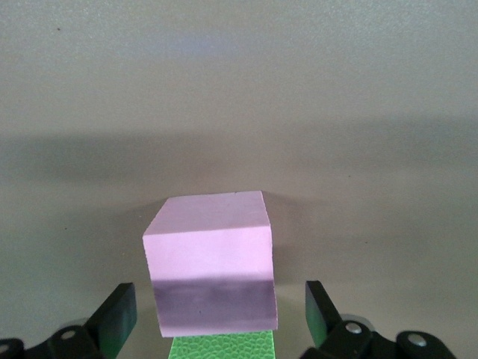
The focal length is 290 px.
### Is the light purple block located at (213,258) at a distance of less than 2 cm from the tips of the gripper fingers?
no

